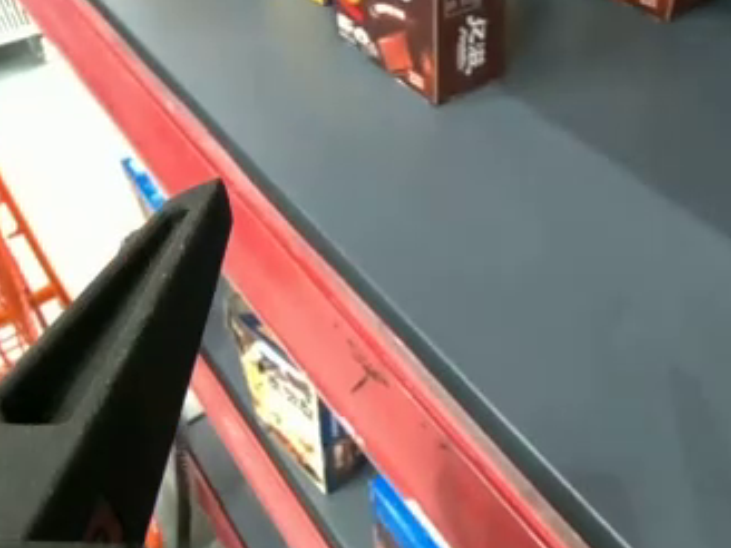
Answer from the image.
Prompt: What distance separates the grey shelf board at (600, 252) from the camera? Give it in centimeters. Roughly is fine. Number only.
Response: 29

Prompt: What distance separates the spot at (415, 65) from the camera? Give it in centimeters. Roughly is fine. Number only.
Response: 36

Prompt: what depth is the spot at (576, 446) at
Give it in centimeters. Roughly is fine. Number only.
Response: 24

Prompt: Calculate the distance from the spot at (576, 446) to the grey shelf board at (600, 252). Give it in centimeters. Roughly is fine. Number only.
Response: 9

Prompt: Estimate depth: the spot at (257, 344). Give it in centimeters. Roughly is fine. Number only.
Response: 59

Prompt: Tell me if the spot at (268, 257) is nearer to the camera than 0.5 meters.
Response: yep

